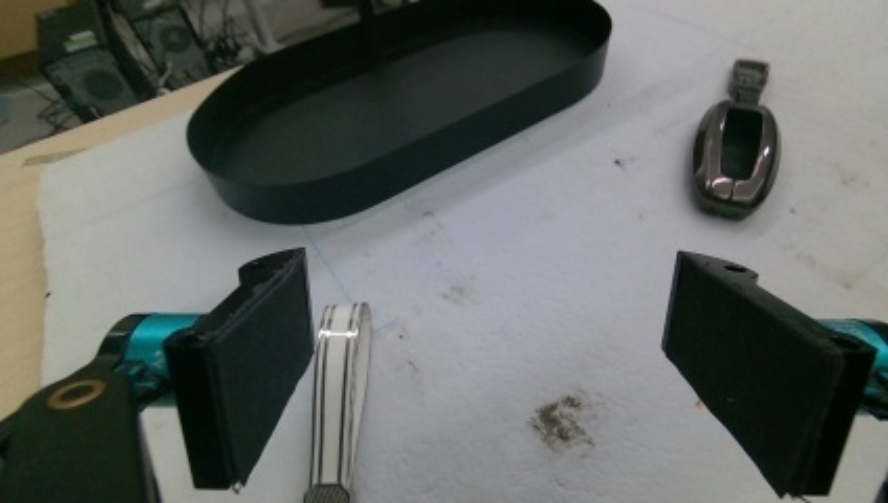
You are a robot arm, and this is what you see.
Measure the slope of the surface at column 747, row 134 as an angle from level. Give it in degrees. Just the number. 1
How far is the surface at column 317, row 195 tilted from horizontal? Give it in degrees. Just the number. 89
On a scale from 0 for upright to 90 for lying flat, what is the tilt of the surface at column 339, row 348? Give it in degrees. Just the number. 84
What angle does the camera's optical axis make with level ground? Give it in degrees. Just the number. 50
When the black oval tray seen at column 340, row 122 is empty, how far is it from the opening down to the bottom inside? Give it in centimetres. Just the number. 2.8
